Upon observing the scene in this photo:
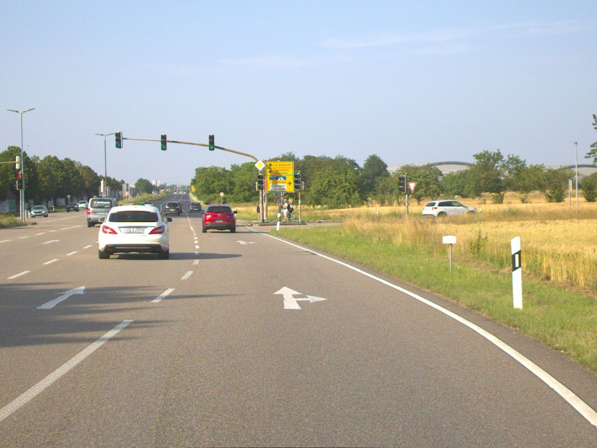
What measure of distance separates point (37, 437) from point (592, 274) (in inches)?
639

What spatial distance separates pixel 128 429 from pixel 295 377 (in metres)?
2.81

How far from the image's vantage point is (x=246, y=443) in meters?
8.14

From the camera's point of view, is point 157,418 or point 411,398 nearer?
point 157,418

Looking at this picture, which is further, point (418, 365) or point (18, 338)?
point (18, 338)

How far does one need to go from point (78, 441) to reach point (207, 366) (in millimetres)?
3641

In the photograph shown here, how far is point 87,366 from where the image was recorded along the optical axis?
11.8m

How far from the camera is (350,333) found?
15.0m

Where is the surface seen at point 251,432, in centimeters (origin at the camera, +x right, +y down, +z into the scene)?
(-31, 139, 856)

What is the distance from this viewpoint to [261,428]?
863 centimetres

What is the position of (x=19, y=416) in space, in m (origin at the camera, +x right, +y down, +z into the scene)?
(-1.98, 1.36, 9.05)

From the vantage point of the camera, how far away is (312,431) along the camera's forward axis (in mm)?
8580

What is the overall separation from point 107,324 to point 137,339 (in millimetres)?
1658

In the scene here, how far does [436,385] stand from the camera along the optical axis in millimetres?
10836

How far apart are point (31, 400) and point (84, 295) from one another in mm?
10949

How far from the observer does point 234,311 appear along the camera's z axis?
17797mm

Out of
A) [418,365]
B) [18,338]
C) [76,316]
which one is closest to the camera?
[418,365]

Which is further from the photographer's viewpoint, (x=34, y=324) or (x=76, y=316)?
(x=76, y=316)

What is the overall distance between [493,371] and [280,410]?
3035 mm

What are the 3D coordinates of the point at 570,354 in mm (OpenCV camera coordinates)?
(2797, 1337, 13192)

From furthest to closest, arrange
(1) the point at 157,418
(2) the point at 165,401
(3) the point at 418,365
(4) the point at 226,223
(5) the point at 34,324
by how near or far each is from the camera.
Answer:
1. (4) the point at 226,223
2. (5) the point at 34,324
3. (3) the point at 418,365
4. (2) the point at 165,401
5. (1) the point at 157,418

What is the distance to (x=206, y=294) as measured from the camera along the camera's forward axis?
21.1 meters

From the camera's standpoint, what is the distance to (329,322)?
16.4m
